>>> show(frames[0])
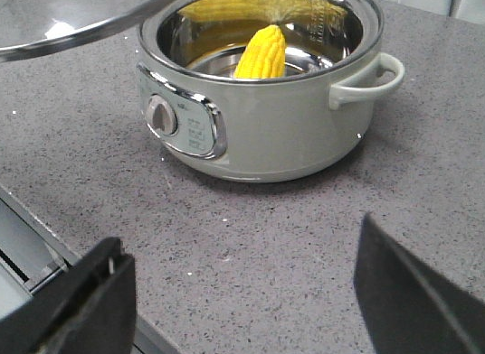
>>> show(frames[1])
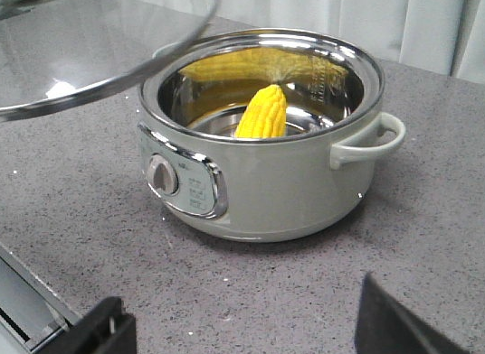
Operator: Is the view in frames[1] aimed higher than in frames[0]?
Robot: yes
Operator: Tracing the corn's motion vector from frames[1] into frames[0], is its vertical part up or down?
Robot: up
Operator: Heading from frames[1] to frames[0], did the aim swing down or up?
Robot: down
